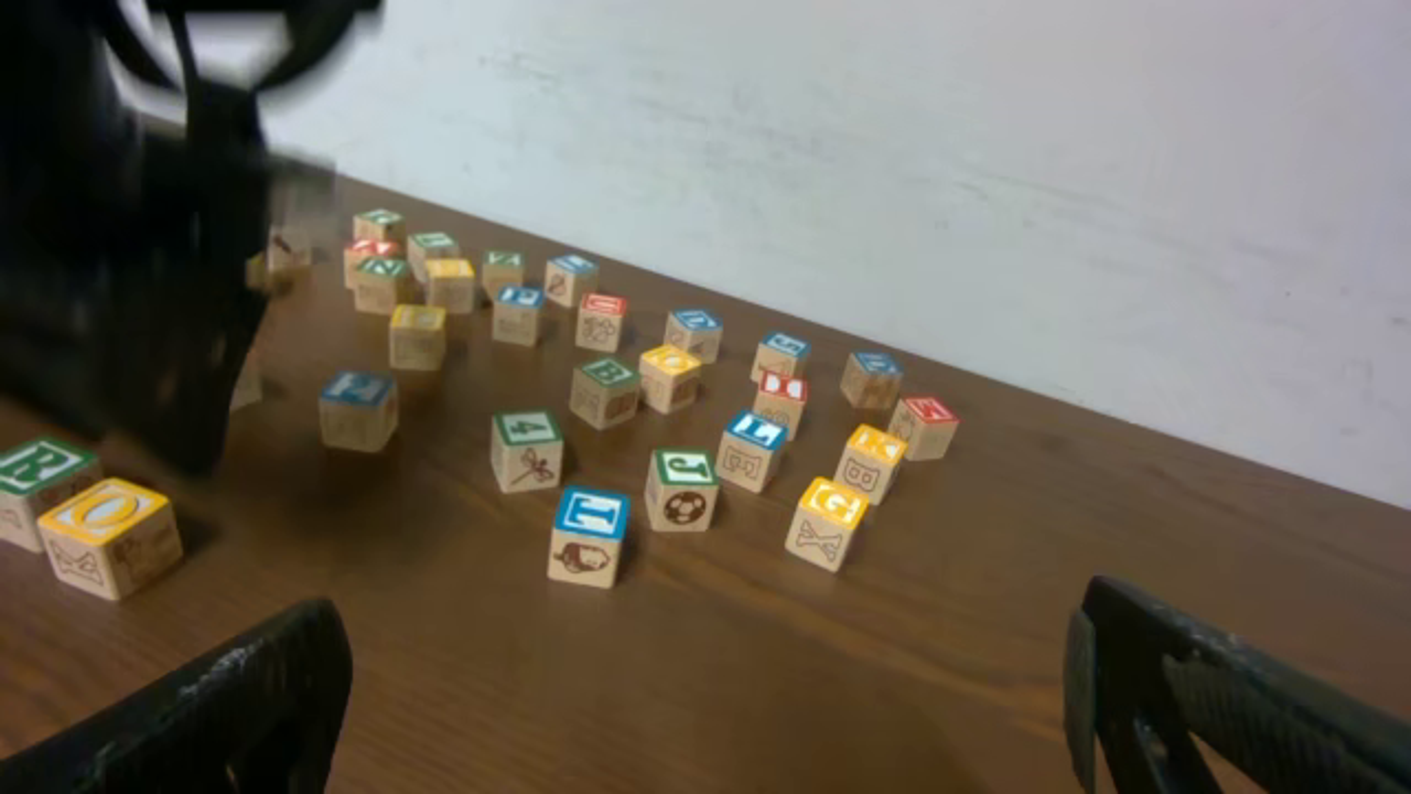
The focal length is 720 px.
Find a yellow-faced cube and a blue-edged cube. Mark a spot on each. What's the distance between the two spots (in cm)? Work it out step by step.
Yellow-faced cube: at (111, 530), depth ≈ 26.3 cm
Blue-edged cube: at (589, 521), depth ≈ 31.5 cm
Gap in the image plane ≈ 17.0 cm
Depth gap = 31.5 - 26.3 = 5.2 cm
Distance = √(gap in the image plane² + depth gap²) = √(17.0² + 5.2²) = 17.8 cm
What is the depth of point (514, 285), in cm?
54.5
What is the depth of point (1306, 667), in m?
0.374
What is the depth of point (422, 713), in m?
0.258
